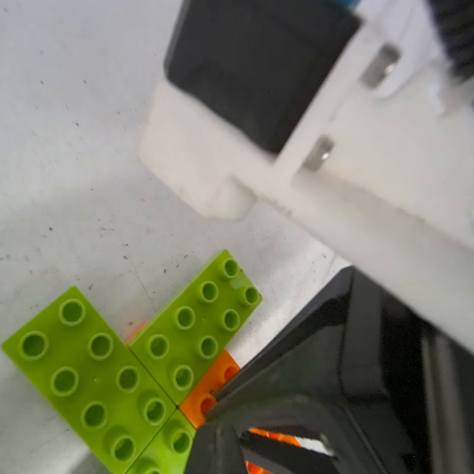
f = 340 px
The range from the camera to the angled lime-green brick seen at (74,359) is 12.1 centimetres.
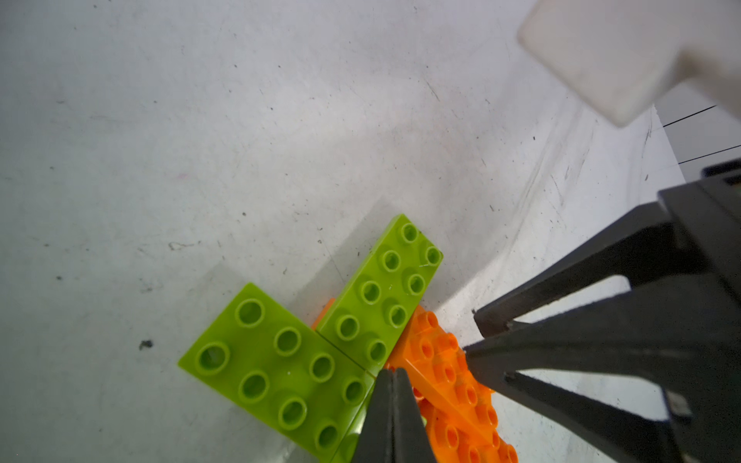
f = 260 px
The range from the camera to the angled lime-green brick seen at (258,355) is 8.8 centimetres.
